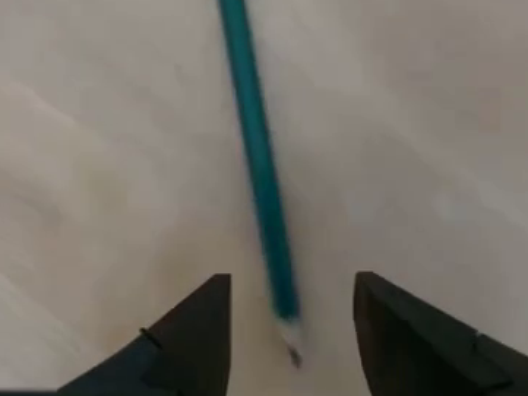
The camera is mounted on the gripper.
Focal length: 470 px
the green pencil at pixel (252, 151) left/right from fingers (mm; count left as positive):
+9
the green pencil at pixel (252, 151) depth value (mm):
126
